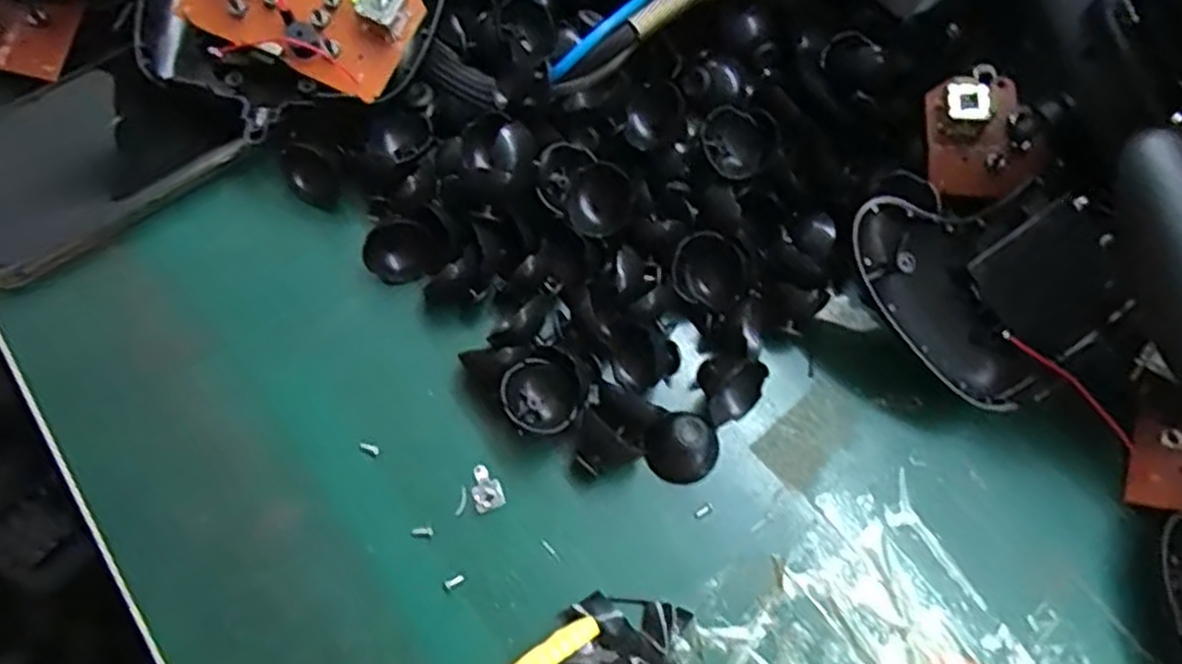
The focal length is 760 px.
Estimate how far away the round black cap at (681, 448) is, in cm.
27.1
